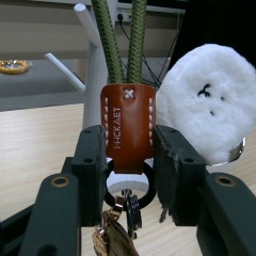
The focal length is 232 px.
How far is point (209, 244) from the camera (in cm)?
6.5
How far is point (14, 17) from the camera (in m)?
1.364
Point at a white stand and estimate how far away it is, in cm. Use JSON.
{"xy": [94, 80], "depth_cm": 21.0}
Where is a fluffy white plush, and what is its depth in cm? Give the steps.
Pixel: (208, 101)
Opposite edges: (171, 67), (250, 130)
Apparent size = sqrt((250 - 171)**2 + (130 - 67)**2) = 101 px
Physical size ~ 13.0 cm
Depth = focal length * physical size / apparent size = 232 * 13.0 / 101 = 29.9 cm
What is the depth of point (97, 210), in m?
0.074
